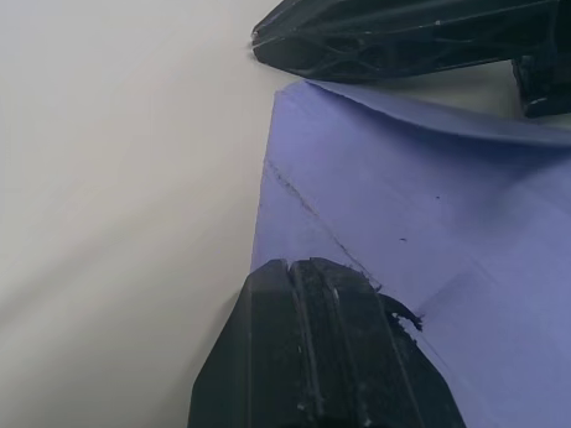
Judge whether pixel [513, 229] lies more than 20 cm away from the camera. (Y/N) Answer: N.
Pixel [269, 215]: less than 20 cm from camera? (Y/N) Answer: Y.
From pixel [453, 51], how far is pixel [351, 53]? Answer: Best guess: 2.6 cm.
